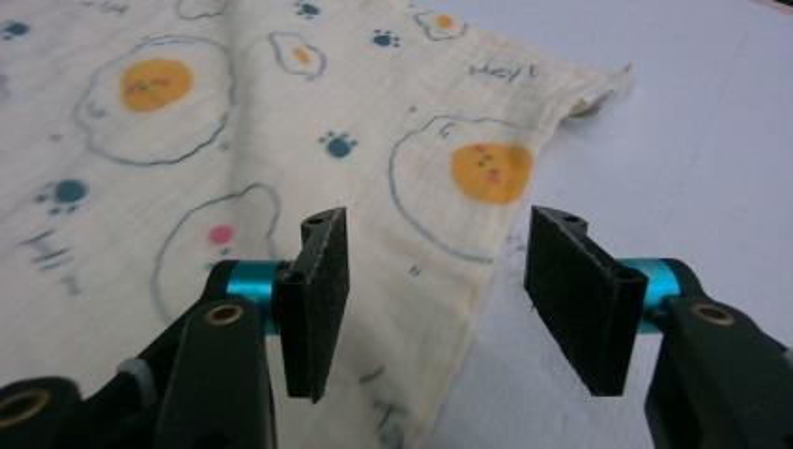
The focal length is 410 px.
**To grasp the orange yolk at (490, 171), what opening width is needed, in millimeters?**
~34 millimeters.

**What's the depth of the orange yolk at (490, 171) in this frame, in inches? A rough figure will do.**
~7 inches.

